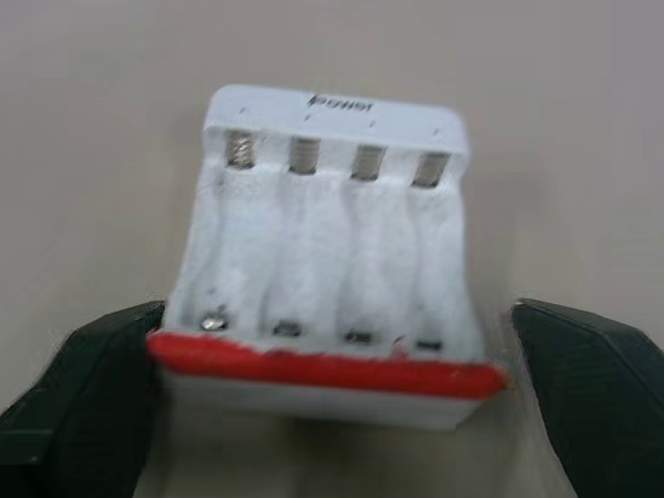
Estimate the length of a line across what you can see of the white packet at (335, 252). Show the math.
True size ≈ 6.6 cm
Endpoints: (320, 418), (350, 96)
Apparent size = √((350 − 320)² + (418 − 96)²) = 323 px
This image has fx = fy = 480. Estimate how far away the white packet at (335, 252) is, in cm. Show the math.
Depth = focal length × true size ÷ apparent size = 480 × 6.6 ÷ 323 = 9.8 cm
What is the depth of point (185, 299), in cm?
8.5
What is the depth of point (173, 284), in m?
0.109
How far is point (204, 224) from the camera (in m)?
0.097
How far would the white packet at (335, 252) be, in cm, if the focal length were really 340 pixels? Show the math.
Depth = focal length × true size ÷ apparent size = 340 × 6.6 ÷ 323 = 6.9 cm
